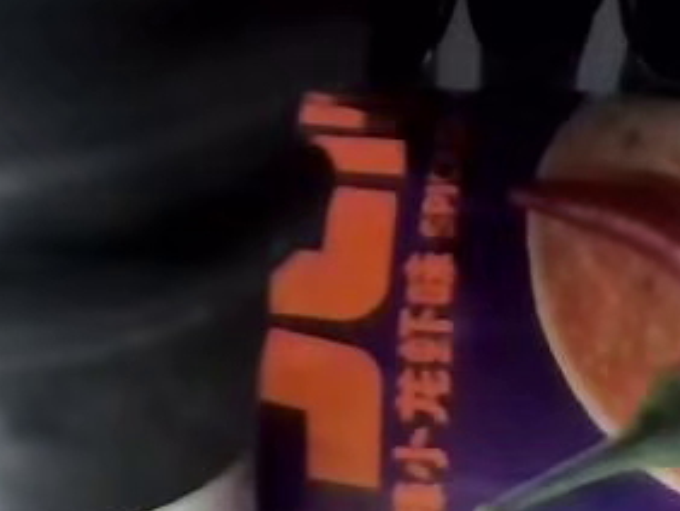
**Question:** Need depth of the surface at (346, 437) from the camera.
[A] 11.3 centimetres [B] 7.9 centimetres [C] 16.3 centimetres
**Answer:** [B] 7.9 centimetres

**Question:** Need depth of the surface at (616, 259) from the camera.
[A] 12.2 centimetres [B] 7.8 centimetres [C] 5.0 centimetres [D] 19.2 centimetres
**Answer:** [B] 7.8 centimetres

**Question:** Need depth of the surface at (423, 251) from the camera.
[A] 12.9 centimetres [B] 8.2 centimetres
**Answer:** [B] 8.2 centimetres

